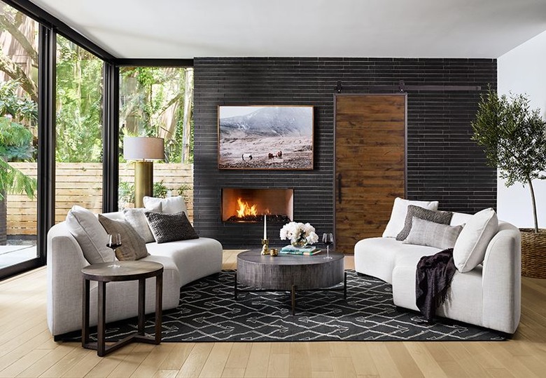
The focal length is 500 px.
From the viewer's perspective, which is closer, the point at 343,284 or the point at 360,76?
the point at 343,284

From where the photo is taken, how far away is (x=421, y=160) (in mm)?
7371

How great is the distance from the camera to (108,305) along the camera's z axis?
11.5 feet

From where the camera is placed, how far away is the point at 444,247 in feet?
15.6

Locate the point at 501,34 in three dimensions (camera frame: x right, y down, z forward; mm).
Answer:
(2849, -1920, 6207)

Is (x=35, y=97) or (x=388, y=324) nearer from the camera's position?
(x=388, y=324)

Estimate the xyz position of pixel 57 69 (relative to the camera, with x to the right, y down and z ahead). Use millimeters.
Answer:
(-2634, -1456, 6094)

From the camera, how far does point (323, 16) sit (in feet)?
18.2

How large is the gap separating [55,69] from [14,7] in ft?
3.12

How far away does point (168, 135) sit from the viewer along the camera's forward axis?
7434 mm

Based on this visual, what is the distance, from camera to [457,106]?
7387 millimetres

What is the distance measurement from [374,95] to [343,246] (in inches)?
89.0

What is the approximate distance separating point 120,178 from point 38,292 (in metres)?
3.27

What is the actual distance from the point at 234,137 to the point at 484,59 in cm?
388

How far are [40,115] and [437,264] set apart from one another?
455cm

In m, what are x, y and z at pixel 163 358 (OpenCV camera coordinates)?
(-0.66, 1.02, 3.00)

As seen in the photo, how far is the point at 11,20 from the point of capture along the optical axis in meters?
5.14

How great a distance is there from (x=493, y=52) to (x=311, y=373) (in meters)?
5.93

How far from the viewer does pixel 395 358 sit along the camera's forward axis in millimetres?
3033

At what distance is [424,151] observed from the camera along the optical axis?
24.2ft

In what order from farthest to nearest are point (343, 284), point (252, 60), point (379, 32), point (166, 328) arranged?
point (252, 60) → point (379, 32) → point (343, 284) → point (166, 328)

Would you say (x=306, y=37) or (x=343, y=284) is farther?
(x=306, y=37)

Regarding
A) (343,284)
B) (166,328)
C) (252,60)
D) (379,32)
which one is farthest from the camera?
(252,60)
